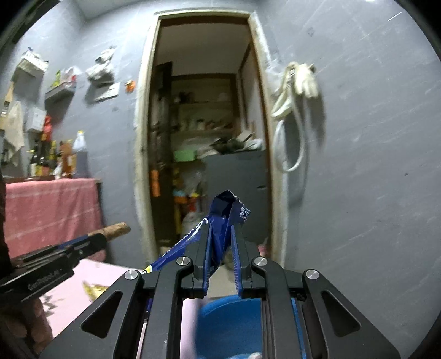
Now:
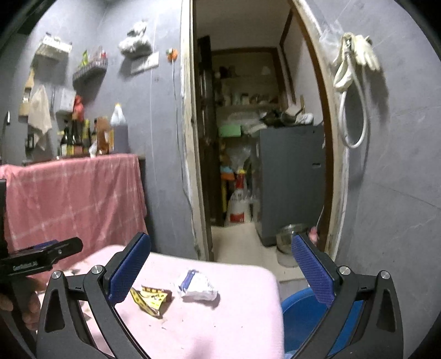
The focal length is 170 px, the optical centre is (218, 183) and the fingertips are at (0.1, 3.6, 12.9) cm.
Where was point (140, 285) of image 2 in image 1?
[92, 284]
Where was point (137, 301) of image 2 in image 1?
[87, 293]
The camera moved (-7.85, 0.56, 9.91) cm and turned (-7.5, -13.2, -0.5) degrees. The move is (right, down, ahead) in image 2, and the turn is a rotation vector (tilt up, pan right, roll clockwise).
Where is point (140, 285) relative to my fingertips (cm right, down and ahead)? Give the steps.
In image 1: (92, 284)
Lens distortion: too large to triangulate
Depth by eye: about 25.7 cm
Right of the camera: about -15.0 cm
Down from the camera: about 19.6 cm
From the fingertips = (right, down, depth) - fingertips = (-15.0, 19.6, 25.7) - (0.1, 3.6, 12.9) = (-15.1, 16.0, 12.8) cm
Would closing now pinch that exact spot? no
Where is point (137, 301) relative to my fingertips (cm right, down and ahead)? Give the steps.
In image 1: (87, 293)
Lens distortion: too large to triangulate
Depth by eye: about 19.6 cm
Right of the camera: about -12.8 cm
Down from the camera: about 18.4 cm
From the fingertips = (right, down, depth) - fingertips = (-12.8, 18.4, 19.6) - (0.1, 3.6, 12.9) = (-12.9, 14.8, 6.7) cm
Would closing now pinch that exact spot? no
